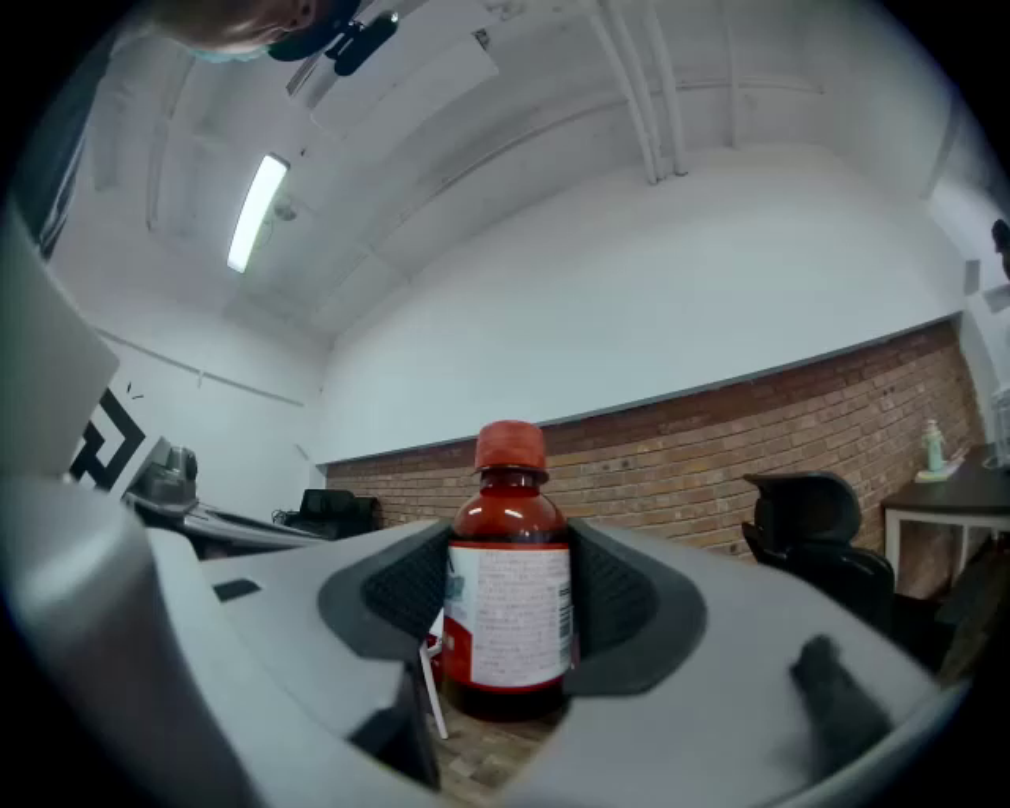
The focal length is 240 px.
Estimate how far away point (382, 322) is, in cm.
214.5
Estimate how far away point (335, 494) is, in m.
1.218
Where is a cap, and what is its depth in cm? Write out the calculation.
Location: (502, 442)
Endpoints: (477, 444), (543, 446)
Apparent size = √((543 − 477)² + (446 − 444)²) = 66 px
True size ≈ 3.0 cm
Depth = focal length × true size ÷ apparent size = 240 × 3.0 ÷ 66 = 10.9 cm
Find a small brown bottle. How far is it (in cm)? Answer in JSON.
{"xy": [507, 579], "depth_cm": 7.8}
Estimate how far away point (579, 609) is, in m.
0.084
